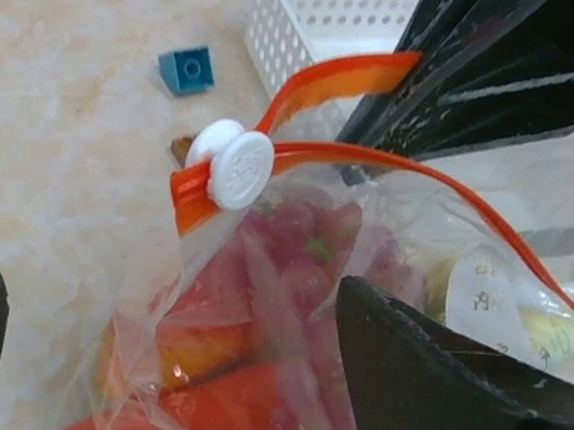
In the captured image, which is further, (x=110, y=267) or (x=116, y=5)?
(x=116, y=5)

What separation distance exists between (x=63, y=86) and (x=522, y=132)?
0.349 meters

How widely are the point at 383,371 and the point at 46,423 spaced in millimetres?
251

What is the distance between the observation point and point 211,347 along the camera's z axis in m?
0.233

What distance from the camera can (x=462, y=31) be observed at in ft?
0.643

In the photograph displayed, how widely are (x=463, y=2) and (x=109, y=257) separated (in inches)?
10.27

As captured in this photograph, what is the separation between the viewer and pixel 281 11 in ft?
1.553

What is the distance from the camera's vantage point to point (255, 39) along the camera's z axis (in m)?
0.528

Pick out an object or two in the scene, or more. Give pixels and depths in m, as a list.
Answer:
- orange-red zipper (343, 77): 0.192 m
- food (239, 411): 0.227 m

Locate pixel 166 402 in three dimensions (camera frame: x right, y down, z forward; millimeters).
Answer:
(-44, 69, 231)

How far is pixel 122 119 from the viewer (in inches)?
18.21

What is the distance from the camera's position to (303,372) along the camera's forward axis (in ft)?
0.734

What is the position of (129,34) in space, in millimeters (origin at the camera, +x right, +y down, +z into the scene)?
(-133, -153, 526)

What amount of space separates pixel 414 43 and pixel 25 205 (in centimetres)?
28.1

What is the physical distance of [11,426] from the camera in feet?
1.007

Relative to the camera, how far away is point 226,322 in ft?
0.762

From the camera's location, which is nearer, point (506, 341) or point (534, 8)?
point (534, 8)

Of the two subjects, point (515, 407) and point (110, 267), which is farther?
point (110, 267)
